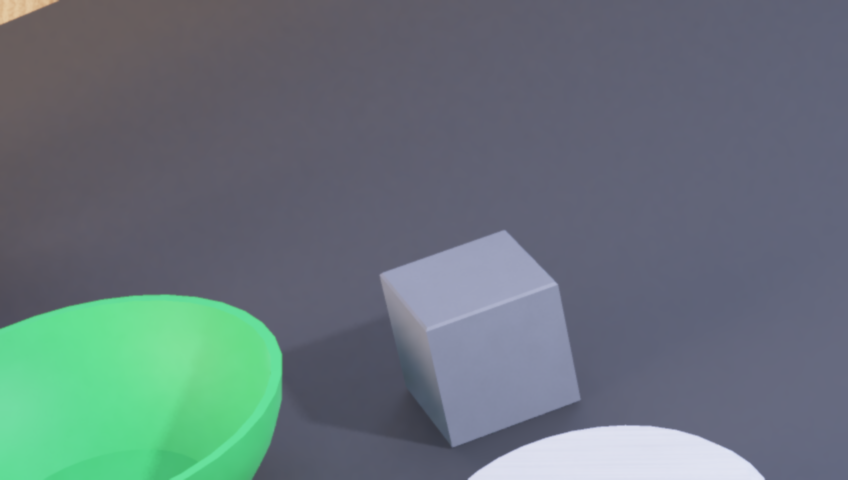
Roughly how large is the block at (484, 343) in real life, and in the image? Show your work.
True size ~ 5.3 cm
Opposite edges: (451, 249), (513, 425)
Apparent size = sqrt((513 - 451)**2 + (425 - 249)**2) = 187 px
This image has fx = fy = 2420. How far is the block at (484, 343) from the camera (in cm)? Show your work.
Distance = focal length * true size / apparent size = 2420 * 5.3 / 187 = 68.6 cm
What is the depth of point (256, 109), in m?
0.905
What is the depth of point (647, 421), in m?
0.666
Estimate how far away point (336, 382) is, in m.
0.717
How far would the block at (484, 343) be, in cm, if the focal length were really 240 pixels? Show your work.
Distance = focal length * true size / apparent size = 240 * 5.3 / 187 = 6.8 cm
